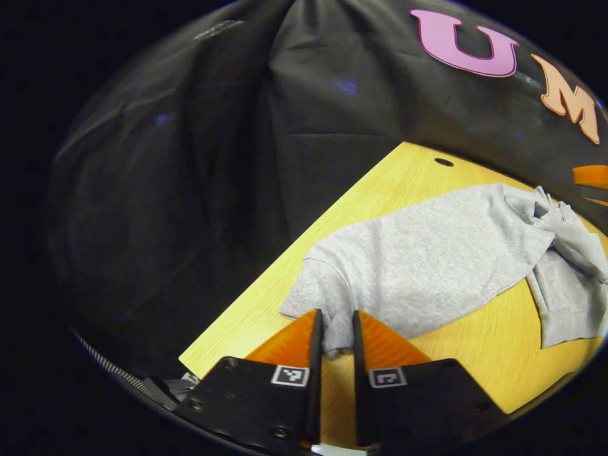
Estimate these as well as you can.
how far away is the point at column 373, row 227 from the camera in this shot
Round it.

around 21 cm

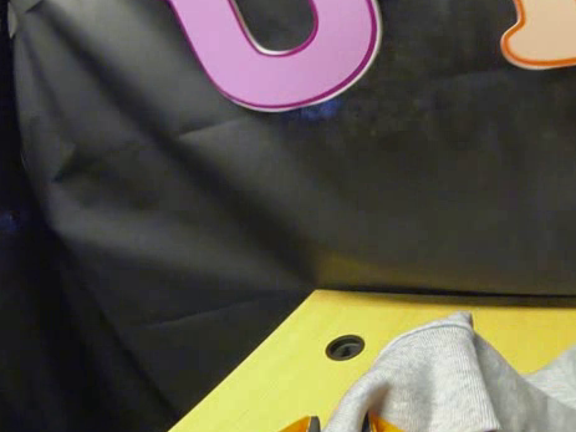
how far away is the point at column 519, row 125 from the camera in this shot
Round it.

around 34 cm

